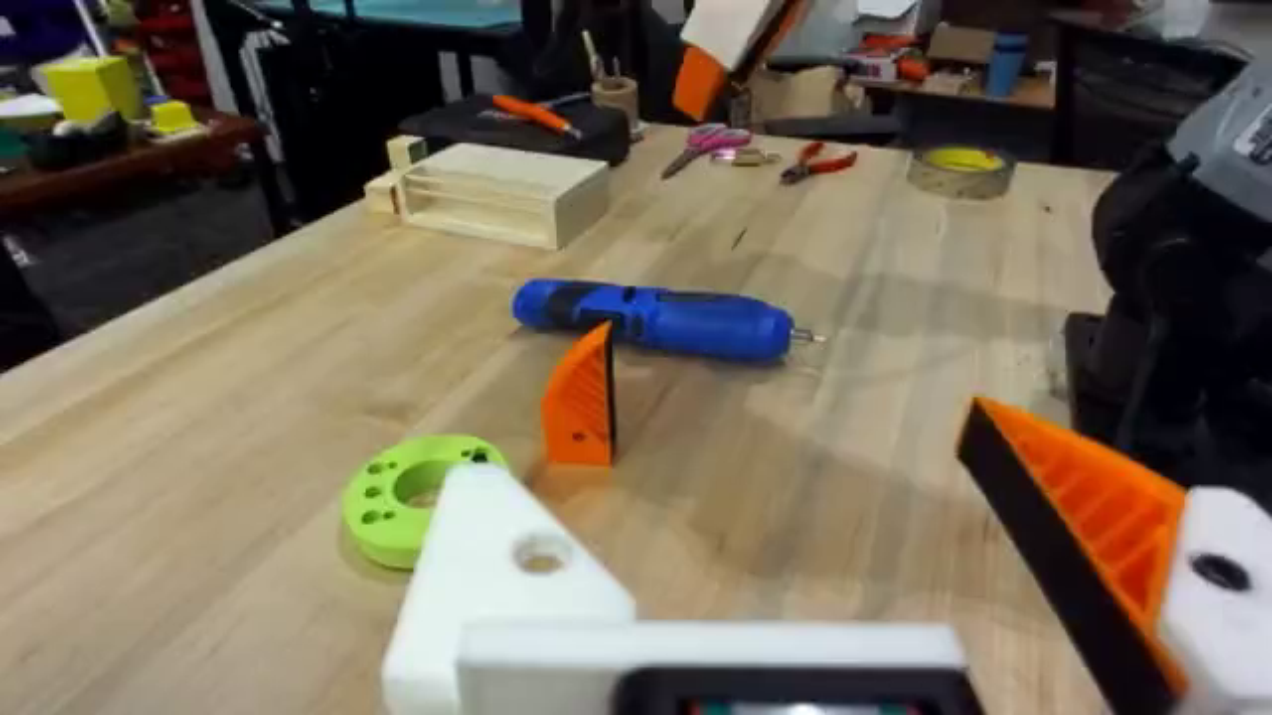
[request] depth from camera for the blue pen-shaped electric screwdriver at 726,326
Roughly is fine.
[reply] 49 centimeters.
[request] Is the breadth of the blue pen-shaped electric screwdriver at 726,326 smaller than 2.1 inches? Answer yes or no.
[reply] yes
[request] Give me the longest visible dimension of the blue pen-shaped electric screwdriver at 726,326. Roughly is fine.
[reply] 23 centimeters.
